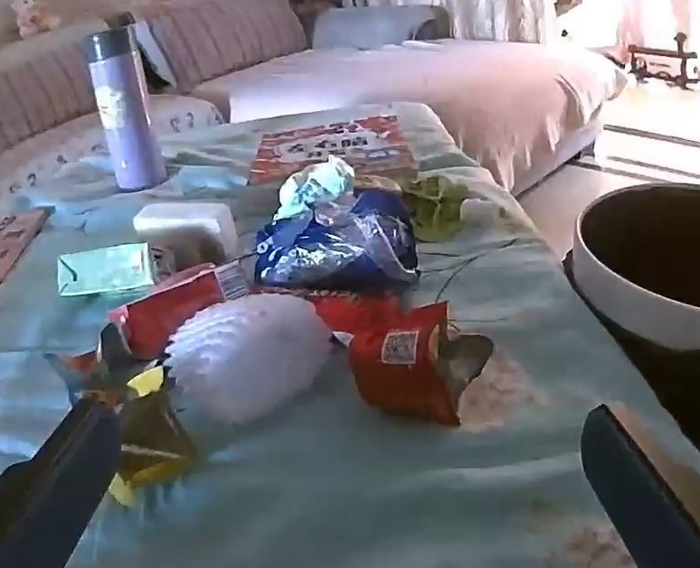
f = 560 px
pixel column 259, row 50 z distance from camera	2.14 m.
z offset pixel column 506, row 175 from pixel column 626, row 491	1.22 m.
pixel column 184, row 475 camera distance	0.25 m.
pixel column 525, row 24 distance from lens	1.96 m.
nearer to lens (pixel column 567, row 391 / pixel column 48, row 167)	Pixel column 567, row 391.
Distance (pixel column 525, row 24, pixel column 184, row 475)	2.19 m.
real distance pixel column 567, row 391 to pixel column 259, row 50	2.19 m.
